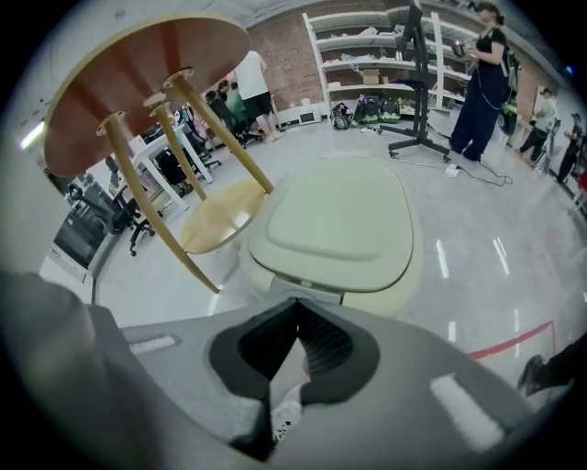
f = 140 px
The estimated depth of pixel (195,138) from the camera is 1473 mm.
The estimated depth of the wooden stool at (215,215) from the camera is 467 mm.
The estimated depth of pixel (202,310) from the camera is 532 mm.
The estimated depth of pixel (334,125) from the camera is 1666 mm.
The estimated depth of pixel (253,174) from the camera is 423 mm.
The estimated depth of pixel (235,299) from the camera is 542 mm.
